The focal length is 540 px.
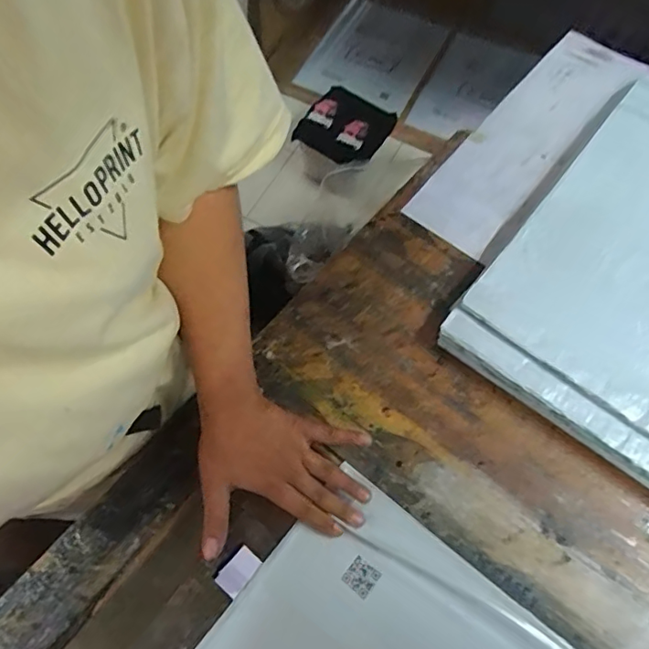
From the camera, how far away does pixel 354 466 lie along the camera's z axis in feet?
1.926

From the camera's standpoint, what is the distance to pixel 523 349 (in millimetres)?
608

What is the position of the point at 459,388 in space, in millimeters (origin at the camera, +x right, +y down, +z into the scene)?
(154, 74, 617)

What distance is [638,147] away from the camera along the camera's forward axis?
2.493ft

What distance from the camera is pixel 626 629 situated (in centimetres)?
52.3

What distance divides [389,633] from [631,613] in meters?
0.238

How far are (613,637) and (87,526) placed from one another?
531 millimetres

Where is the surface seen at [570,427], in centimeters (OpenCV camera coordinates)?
(26.7, 11.1, 58.5)

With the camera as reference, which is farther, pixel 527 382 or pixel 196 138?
pixel 527 382

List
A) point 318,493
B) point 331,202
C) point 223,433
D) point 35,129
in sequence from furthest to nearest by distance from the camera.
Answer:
point 331,202, point 318,493, point 223,433, point 35,129

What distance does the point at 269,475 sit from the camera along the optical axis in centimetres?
51.5

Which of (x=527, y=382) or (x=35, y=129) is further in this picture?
(x=527, y=382)

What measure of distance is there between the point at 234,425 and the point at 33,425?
21.9 cm

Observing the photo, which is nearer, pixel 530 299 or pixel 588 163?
pixel 530 299

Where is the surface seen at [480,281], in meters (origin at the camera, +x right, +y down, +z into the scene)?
(0.186, -0.052, 0.646)

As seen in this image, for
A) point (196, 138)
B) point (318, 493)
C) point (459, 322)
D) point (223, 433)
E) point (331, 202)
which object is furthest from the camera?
point (331, 202)

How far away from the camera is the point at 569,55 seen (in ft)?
2.847

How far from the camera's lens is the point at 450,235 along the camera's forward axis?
717mm

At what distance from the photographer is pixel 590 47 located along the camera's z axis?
0.909 m

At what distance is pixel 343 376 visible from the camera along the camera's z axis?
2.055 feet

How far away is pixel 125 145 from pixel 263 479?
0.347 meters

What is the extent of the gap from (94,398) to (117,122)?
0.567 ft

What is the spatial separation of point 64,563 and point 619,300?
0.673 meters
